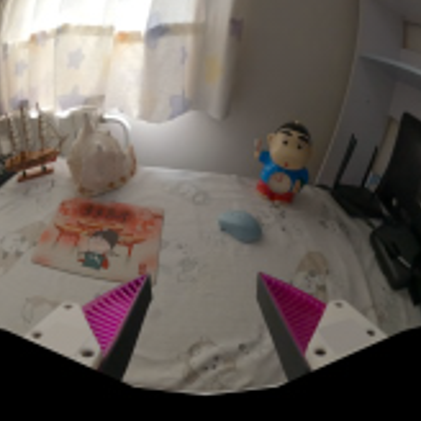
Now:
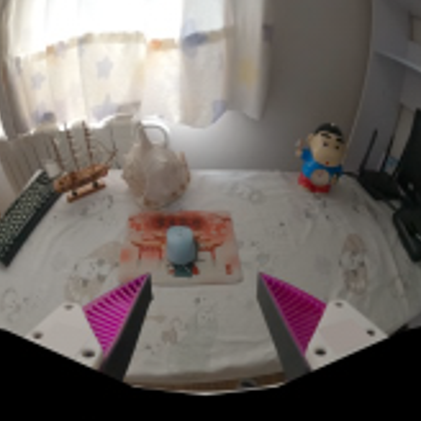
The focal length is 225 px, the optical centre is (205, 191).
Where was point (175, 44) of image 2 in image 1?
[141, 37]
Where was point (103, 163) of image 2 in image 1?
[53, 147]
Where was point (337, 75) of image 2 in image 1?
[315, 80]
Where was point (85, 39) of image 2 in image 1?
[62, 30]
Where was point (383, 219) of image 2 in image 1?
[358, 238]
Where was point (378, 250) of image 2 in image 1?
[347, 273]
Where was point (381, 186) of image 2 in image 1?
[359, 202]
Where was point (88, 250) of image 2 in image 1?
[17, 226]
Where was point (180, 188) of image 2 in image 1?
[120, 180]
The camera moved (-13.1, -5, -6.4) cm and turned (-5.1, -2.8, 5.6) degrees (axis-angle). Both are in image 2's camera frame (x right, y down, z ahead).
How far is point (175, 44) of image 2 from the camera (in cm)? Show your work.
In image 1: (141, 37)
Lens distortion: too large to triangulate
Estimated depth: about 58.9 cm
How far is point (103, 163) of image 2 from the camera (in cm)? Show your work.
In image 1: (53, 147)
Lens distortion: too large to triangulate
Estimated depth: about 60.4 cm
